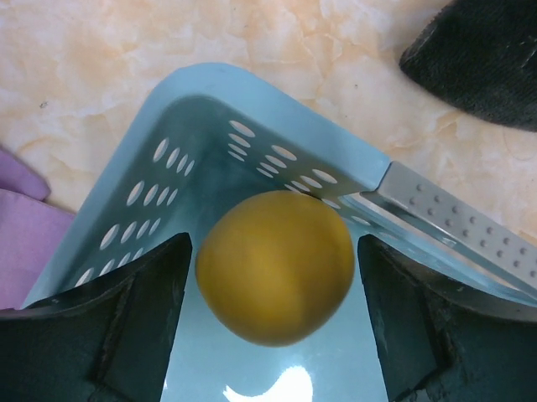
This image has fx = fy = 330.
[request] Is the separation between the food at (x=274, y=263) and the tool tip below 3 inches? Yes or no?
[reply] yes
